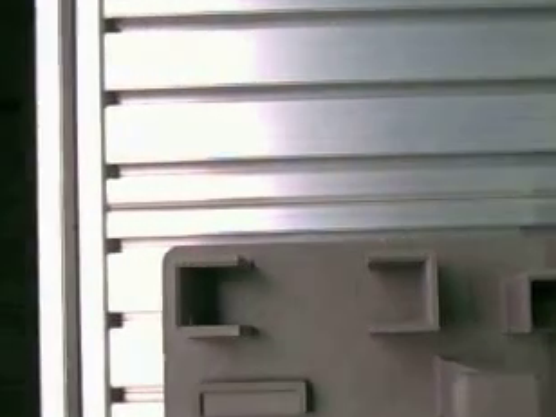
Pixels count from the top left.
From where the picture was taken, the point at (405, 278) is about 36.3 cm away.
The point at (6, 269) sits deeper in the scene than the point at (129, 399), by 90.9 cm.
In the real scene, the slatted table at (517, 44) and the grey tray at (372, 407) are separated by 20.9 cm, point to point.
Along the camera's viewing axis, the grey tray at (372, 407) is 35.6 cm out.
The point at (358, 195) appears at a camera distance of 38.4 cm.
